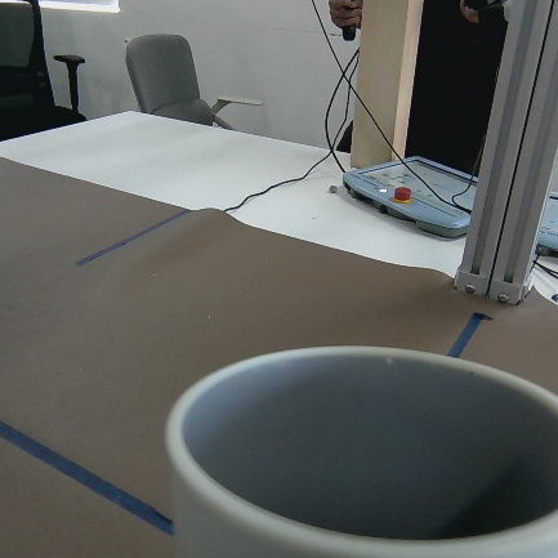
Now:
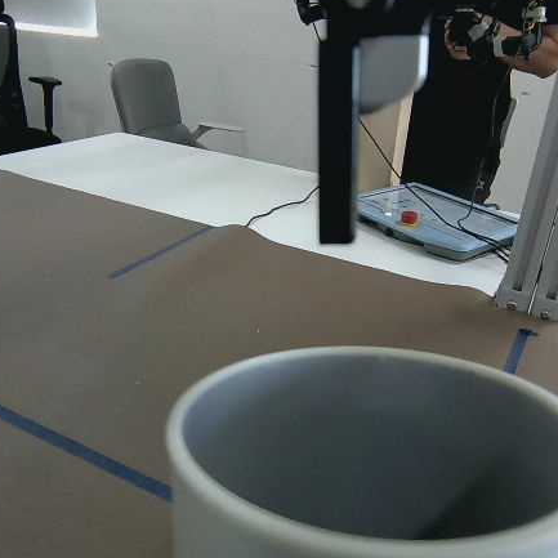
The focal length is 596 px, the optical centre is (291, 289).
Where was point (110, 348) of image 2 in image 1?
[62, 335]
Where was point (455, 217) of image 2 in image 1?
[452, 192]
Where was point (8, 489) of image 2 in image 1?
out of view
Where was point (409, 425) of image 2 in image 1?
moved
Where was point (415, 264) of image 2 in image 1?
[402, 243]
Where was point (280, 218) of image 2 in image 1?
[277, 196]
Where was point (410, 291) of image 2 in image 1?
[372, 274]
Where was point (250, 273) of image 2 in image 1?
[216, 258]
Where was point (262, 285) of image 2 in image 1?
[224, 270]
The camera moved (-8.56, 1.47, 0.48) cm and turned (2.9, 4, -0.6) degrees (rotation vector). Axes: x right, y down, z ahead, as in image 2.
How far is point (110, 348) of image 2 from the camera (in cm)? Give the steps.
Same point in image 1: (62, 335)
Lens distortion: small
Without the rotation = (62, 335) rotated by (-2.9, -4, 0.6) degrees = (11, 365)
Disparity in x = 11 - 110 = -99 px
Pixels from centre = 11 - 291 = -280 px
Depth = (focal length * move right - pixels from centre * move ahead) / disparity = (596 * (-8.56) - (-280) * 0.48) / (-99) = (-5101.76 - (-134.4)) / (-99) = -4967.36 / (-99) = 50.2 cm
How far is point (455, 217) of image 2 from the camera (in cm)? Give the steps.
Same point in image 1: (452, 192)
Lens distortion: small
Without the rotation = (452, 192) rotated by (-2.9, -4, 0.6) degrees = (408, 225)
Disparity in x = 408 - 455 = -47 px
Pixels from centre = 408 - 291 = 117 px
Depth = (focal length * move right - pixels from centre * move ahead) / disparity = (596 * (-8.56) - 117 * 0.48) / (-47) = (-5101.76 - 56.16) / (-47) = -5157.92 / (-47) = 109.7 cm
